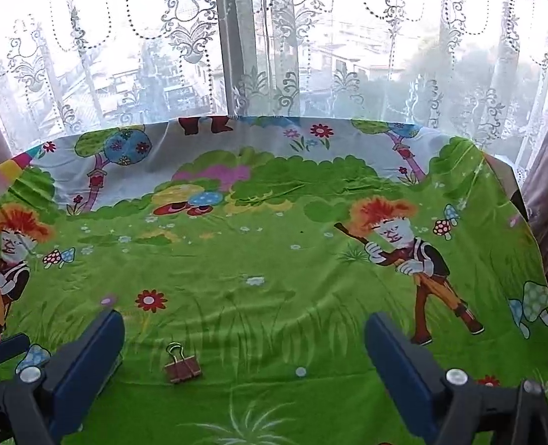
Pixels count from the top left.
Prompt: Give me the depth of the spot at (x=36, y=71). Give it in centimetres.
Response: 51.0 cm

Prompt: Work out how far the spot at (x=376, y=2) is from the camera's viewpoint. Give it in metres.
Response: 0.477 m

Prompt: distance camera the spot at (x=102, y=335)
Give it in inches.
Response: 3.6 in

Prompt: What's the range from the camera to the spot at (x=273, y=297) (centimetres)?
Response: 34.0 cm

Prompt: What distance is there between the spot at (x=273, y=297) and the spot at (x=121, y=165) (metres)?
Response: 0.404 m

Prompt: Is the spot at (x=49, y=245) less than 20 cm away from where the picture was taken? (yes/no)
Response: no

